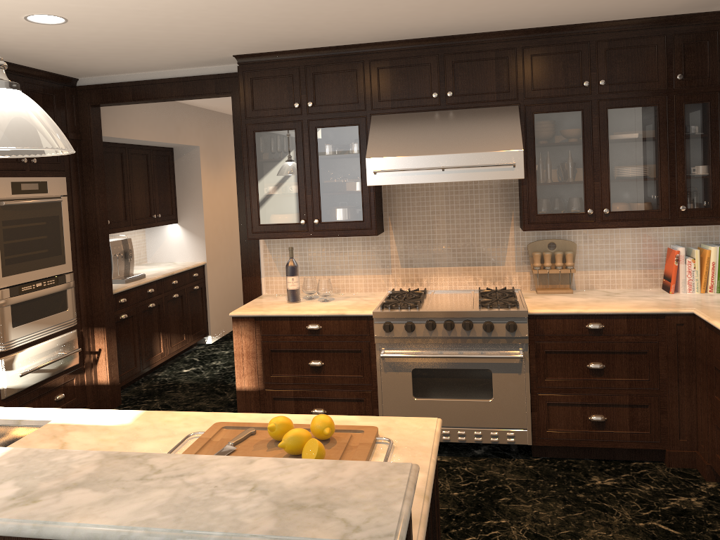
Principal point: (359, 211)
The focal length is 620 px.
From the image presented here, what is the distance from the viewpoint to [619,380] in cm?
356

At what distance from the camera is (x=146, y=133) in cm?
565

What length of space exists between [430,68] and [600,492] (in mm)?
2622

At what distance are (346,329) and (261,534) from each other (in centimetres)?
276

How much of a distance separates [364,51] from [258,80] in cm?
75

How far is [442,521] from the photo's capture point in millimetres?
3080

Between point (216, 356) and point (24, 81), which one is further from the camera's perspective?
point (216, 356)

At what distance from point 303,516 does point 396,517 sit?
0.56 feet

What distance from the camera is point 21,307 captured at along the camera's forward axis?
407cm

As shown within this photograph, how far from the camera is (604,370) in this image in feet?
11.7

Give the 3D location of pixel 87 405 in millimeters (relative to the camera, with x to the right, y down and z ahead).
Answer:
(-2078, 1480, 4735)

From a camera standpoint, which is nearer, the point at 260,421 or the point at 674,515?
the point at 260,421

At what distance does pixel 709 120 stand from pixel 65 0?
354cm

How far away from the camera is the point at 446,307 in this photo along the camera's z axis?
3777mm

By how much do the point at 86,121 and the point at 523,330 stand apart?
11.6 feet

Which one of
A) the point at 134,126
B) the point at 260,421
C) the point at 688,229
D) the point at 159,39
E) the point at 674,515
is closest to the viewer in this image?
the point at 260,421

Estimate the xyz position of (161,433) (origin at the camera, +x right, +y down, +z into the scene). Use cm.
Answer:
(-65, 73, 204)

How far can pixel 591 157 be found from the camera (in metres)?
3.81

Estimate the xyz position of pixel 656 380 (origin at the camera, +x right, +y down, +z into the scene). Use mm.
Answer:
(1680, 957, 3520)

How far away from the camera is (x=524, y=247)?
420 cm

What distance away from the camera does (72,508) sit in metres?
1.22

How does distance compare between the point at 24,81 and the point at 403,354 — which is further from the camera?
the point at 24,81

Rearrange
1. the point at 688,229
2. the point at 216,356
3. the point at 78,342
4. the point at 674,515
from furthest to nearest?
the point at 216,356 → the point at 78,342 → the point at 688,229 → the point at 674,515
